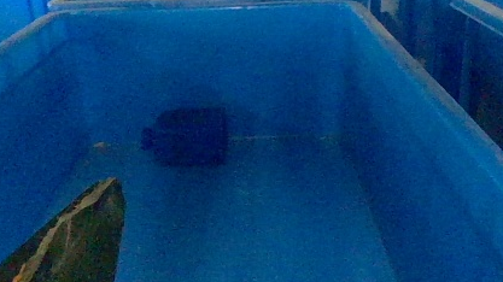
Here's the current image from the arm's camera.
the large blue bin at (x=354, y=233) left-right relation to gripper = right
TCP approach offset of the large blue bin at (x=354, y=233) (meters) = 0.214
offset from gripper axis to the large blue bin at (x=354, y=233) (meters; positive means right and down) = [0.058, 0.249]
